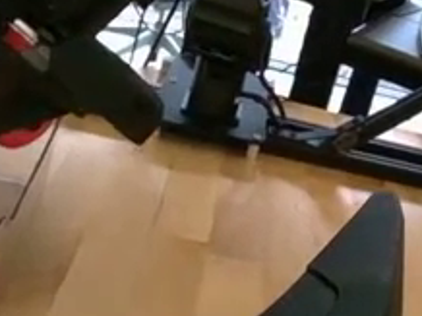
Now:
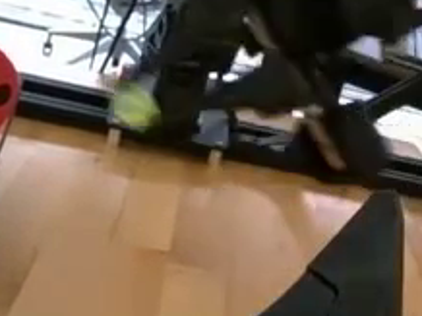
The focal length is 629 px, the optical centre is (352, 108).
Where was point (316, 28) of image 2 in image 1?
moved
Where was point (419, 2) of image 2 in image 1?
moved
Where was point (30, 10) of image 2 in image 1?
hidden
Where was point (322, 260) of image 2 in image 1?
on the gripper
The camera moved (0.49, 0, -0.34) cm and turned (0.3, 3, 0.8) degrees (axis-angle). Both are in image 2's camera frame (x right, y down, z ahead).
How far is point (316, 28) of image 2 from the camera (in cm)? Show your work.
In image 1: it moved, so can't triangulate
Depth ~ 35.3 cm
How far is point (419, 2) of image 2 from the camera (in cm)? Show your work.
In image 1: it moved, so can't triangulate
Depth ~ 35.9 cm
